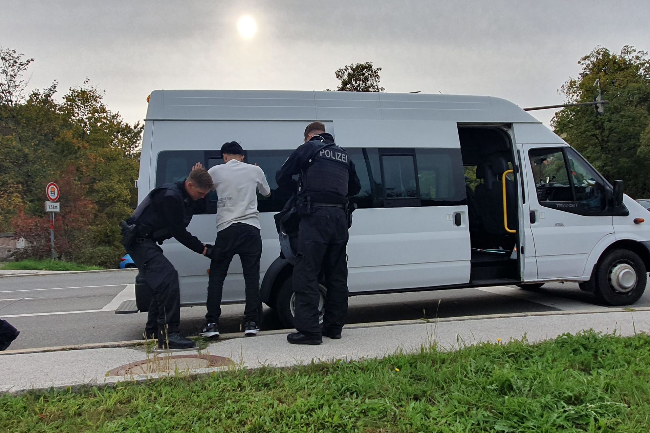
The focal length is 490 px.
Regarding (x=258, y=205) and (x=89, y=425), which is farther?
(x=258, y=205)

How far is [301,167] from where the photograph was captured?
14.9 feet

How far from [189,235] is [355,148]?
2185 millimetres

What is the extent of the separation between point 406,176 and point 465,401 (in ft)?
10.6

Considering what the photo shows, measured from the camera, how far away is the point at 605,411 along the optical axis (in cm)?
281

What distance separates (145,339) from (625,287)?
5.92m

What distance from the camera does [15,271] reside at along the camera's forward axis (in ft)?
50.3

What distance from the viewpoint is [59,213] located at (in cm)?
1992

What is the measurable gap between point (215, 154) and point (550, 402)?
396 cm

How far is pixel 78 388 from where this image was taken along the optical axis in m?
3.31

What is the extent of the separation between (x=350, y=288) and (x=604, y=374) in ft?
9.09

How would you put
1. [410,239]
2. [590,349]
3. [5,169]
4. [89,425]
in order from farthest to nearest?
[5,169], [410,239], [590,349], [89,425]

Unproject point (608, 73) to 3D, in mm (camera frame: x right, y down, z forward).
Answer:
(21651, -10883, 37188)

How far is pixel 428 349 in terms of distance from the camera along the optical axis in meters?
4.00

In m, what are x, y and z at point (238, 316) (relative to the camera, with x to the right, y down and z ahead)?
(-1.25, 1.44, 7.04)

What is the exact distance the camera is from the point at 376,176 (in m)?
5.70

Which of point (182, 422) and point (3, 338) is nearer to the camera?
point (182, 422)

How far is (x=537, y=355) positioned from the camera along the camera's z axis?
3797 millimetres

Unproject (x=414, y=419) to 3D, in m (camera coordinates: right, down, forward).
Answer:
(0.51, 1.17, 2.80)

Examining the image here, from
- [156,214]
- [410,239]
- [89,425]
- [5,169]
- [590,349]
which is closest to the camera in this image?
[89,425]

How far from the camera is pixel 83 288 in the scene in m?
10.8

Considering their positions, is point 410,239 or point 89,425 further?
point 410,239

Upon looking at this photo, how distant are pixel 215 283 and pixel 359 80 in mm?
19188
